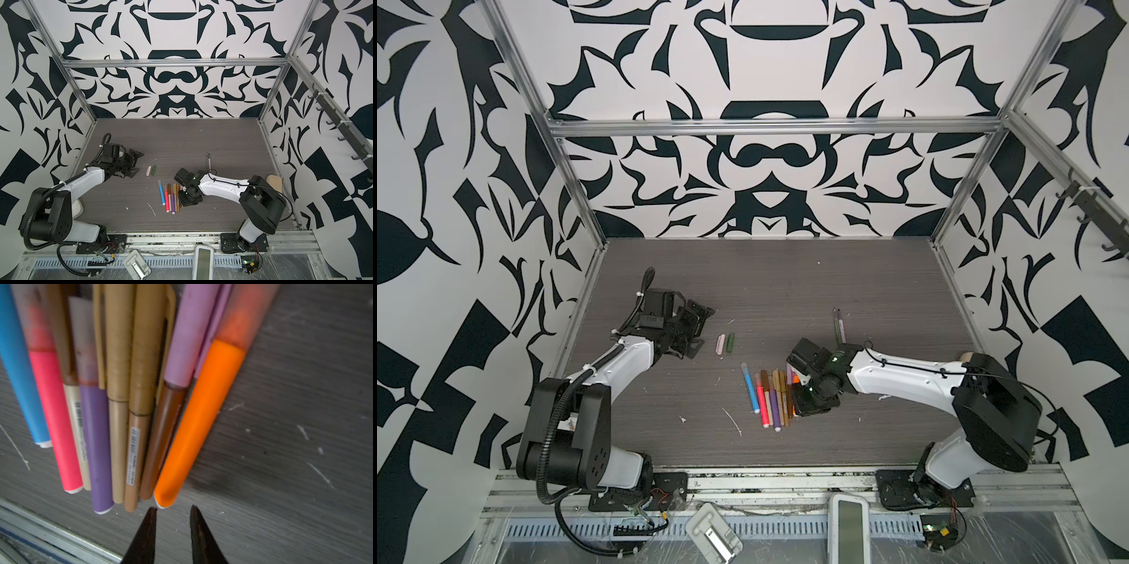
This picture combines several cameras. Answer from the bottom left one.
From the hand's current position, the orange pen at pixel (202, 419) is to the right.
